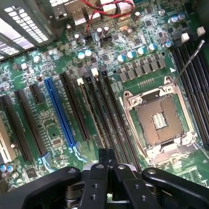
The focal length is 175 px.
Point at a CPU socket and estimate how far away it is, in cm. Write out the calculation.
Location: (158, 122)
Edges: (148, 90), (171, 154)
Span in the image = √((171 − 148)² + (154 − 90)²) = 68 px
Actual span ≈ 8.5 cm
Depth = focal length × actual span / span in the image = 175 × 8.5 / 68 = 21.9 cm
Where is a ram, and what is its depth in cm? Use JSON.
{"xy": [92, 111], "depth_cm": 22.6}
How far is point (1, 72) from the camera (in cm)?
22.7
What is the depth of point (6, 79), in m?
0.227
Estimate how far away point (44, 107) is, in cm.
22.8
